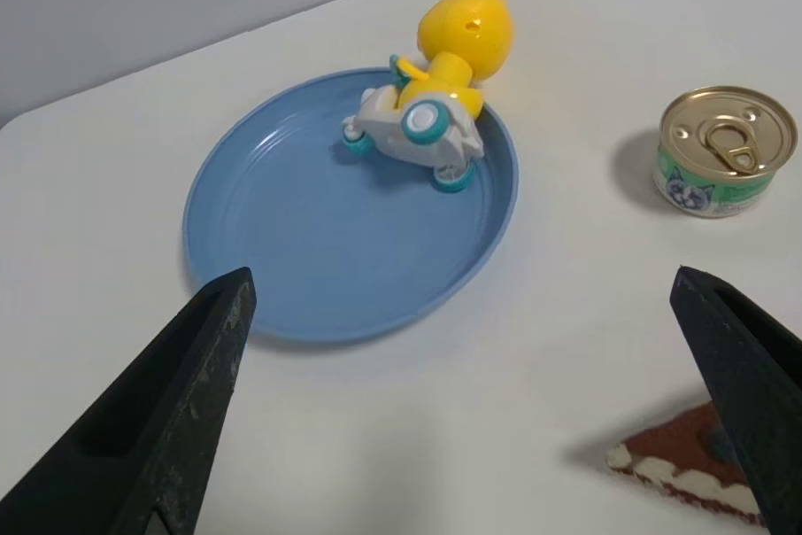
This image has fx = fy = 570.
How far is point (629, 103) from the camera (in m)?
0.358
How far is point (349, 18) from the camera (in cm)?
45.6
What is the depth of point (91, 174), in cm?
41.7
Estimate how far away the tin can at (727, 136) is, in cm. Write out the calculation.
Actual span ~ 7.2 cm
Edges: (716, 217), (735, 87)
Apparent span = sqrt((735 - 716)**2 + (217 - 87)**2) = 131 px
Depth = focal length * actual span / apparent span = 570 * 7.2 / 131 = 31.3 cm
